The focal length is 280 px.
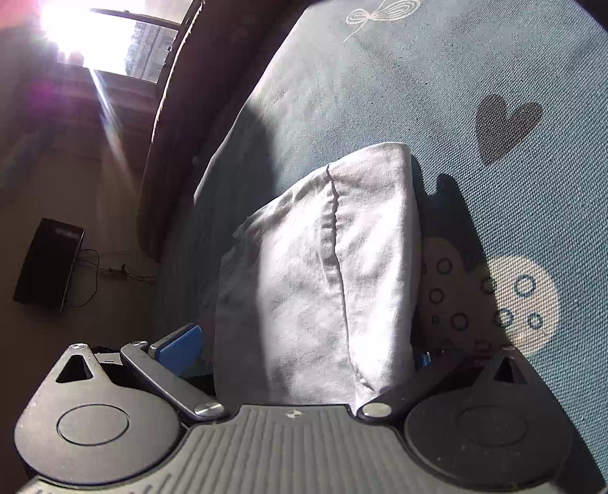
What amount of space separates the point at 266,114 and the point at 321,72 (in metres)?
0.143

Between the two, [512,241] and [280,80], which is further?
[280,80]

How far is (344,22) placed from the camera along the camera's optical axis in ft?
0.848

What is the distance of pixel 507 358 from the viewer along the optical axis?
0.228 ft

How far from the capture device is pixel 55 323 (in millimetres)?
1394

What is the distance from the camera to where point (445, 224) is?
126 millimetres

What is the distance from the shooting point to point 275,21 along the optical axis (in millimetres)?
574

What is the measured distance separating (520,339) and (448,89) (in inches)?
5.33

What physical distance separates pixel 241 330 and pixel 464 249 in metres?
0.206

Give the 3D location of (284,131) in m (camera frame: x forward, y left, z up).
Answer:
(0.324, 0.023, 0.139)

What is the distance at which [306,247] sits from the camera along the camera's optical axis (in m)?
0.186

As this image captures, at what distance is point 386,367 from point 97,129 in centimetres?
318.6

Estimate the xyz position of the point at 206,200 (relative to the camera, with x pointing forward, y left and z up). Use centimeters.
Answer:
(61.7, 22.0, 10.6)

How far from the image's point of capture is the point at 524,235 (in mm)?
89

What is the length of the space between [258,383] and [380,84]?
0.251m

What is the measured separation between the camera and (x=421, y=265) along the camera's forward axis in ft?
0.432

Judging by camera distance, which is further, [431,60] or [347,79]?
[347,79]

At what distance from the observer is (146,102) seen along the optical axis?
2.100m

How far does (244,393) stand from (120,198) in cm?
260.6

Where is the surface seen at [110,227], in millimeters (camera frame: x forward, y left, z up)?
(2003, 1624, 186)

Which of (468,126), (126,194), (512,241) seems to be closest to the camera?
(512,241)

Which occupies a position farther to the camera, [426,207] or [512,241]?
[426,207]

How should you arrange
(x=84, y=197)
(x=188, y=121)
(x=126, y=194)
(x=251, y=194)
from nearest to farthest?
(x=251, y=194), (x=188, y=121), (x=84, y=197), (x=126, y=194)
